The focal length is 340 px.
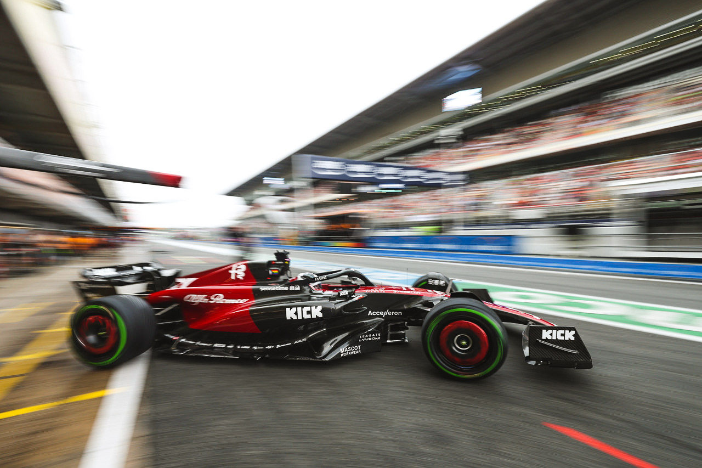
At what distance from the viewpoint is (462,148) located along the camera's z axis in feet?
70.4

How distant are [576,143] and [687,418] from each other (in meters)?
16.1

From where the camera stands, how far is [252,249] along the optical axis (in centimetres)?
1284

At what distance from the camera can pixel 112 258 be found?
57.2 ft

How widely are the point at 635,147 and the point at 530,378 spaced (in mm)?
15768

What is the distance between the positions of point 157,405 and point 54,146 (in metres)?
16.0

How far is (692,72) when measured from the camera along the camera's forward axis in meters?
11.7

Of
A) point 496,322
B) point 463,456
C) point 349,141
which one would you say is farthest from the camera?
point 349,141

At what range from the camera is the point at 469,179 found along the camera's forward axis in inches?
792

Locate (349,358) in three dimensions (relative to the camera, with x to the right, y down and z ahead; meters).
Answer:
(-0.02, 1.01, 2.74)

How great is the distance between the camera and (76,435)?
5.71 feet

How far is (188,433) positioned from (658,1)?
19192 millimetres

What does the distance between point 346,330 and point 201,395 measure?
42.0 inches

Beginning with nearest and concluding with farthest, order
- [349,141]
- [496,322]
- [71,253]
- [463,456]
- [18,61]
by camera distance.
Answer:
[463,456]
[496,322]
[18,61]
[71,253]
[349,141]

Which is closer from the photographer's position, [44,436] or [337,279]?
[44,436]

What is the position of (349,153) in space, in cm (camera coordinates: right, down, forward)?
(-19, -806, 3412)

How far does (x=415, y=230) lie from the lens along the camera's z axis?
2112 centimetres

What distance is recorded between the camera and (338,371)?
2.48m

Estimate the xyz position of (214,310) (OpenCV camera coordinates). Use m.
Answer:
(-1.15, 0.64, 2.85)

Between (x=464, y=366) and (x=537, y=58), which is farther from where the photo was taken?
(x=537, y=58)

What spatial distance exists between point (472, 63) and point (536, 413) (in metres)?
20.7

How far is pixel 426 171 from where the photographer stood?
60.4 feet

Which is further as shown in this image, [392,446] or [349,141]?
[349,141]
